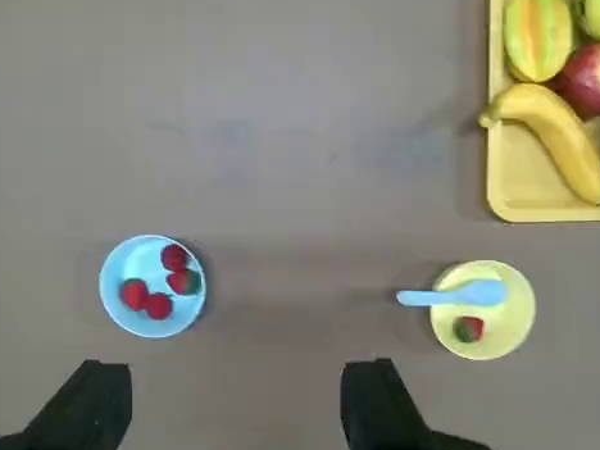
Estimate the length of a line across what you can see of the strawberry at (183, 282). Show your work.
Real span ~ 3.7 cm
Edges: (167, 282), (199, 282)
Span in pixels = 199 - 167 = 32 px
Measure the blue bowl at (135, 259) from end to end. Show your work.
Real span ~ 12.1 cm
Edges: (99, 286), (205, 286)
Span in pixels = 205 - 99 = 106 px
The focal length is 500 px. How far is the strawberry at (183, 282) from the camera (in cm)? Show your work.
Distance = focal length * real span / span in pixels = 500 * 3.7 / 32 = 57.8 cm
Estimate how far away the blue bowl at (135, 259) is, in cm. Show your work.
Distance = focal length * real span / span in pixels = 500 * 12.1 / 106 = 57.1 cm
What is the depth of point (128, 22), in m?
0.578
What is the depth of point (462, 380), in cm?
62.4
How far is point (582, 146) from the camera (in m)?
0.549
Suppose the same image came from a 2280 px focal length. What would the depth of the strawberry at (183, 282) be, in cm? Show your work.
Distance = focal length * real span / span in pixels = 2280 * 3.7 / 32 = 263.6 cm
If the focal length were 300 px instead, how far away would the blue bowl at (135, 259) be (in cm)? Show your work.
Distance = focal length * real span / span in pixels = 300 * 12.1 / 106 = 34.2 cm
